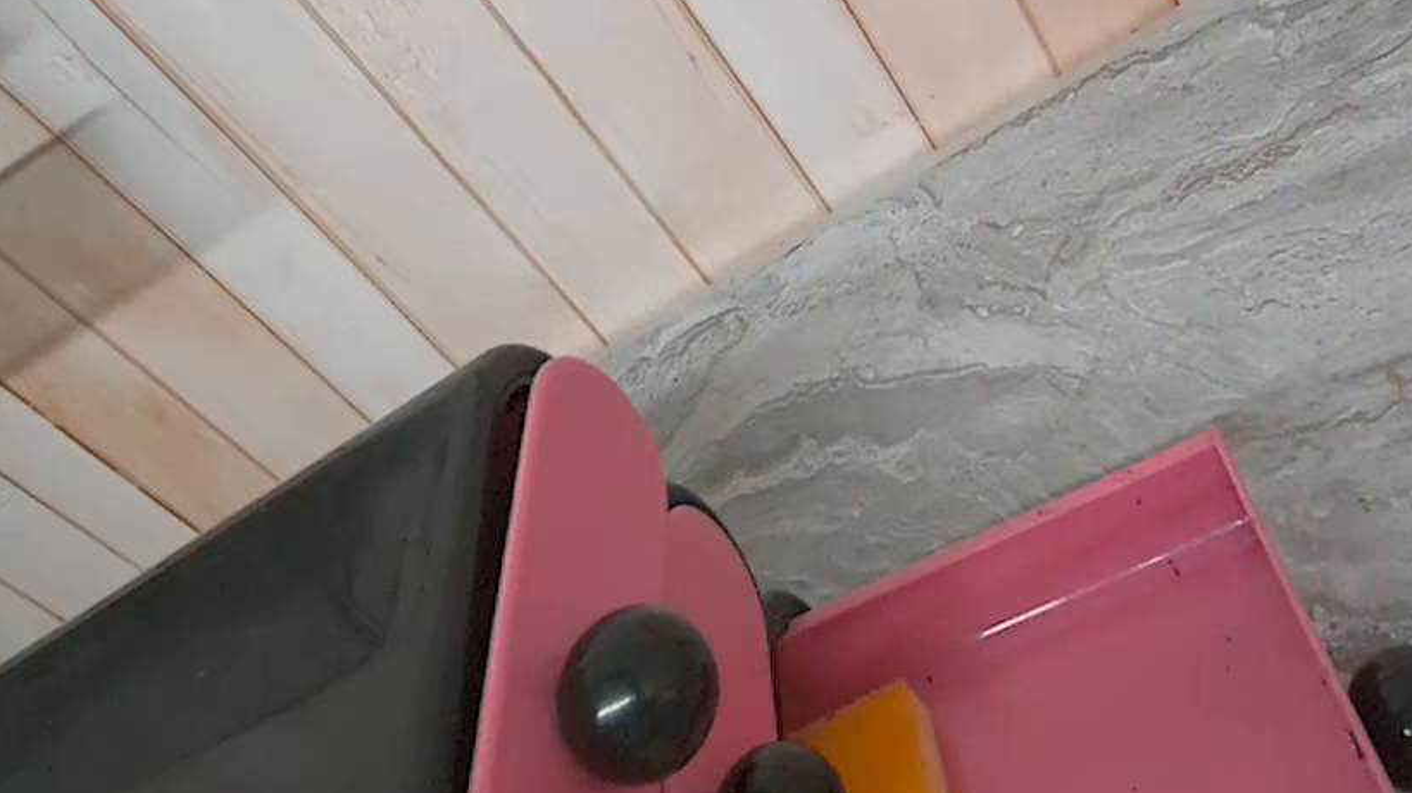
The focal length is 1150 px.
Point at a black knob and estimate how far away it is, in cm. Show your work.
Location: (642, 664)
Edges: (567, 660), (707, 731)
Size in pixels = √((707 − 567)² + (731 − 660)²) = 157 px
Real size ≈ 3.0 cm
Depth = focal length × real size ÷ size in pixels = 1150 × 3.0 ÷ 157 = 22.0 cm
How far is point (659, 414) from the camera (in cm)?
55.9
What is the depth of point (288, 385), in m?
0.66
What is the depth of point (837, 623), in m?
0.37
